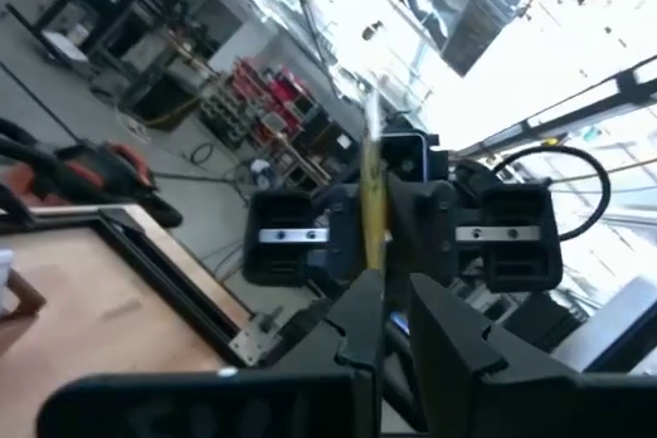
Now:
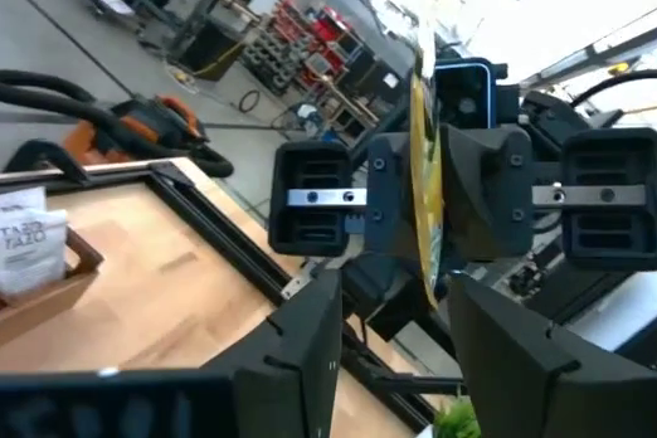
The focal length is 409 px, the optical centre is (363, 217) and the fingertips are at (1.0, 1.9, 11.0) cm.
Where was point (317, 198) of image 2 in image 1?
[285, 236]
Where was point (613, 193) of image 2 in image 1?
[517, 232]
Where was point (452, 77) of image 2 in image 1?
[395, 143]
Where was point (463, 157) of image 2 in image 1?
[402, 202]
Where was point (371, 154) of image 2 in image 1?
[331, 200]
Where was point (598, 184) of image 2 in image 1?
[506, 225]
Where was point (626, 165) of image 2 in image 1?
[527, 213]
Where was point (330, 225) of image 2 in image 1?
[294, 261]
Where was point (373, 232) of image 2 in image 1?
[332, 263]
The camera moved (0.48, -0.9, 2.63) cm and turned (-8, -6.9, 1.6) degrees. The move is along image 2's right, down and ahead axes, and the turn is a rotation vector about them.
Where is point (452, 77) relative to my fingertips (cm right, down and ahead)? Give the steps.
Match in image 1: (395, 143)
Lens distortion: small
With the camera's turn undone = (395, 143) rotated by (8, 6.9, -1.6) degrees = (444, 79)
Shift in x = 444 − 452 = -8 px, too small to triangulate
Depth ≈ 22.2 cm
Right of the camera = (x − centre x) × depth / focal length = (452 − 363) × 22.2 / 409 = 4.8 cm
Down from the camera = (y − centre y) × depth / focal length = (77 − 217) × 22.2 / 409 = -7.6 cm
From the fingertips = (right, down, depth) − fingertips = (4.8, -7.6, 22.2) − (1.0, 1.9, 11.0) = (3.8, -9.5, 11.2) cm
Would the fingertips close on that exact spot? no
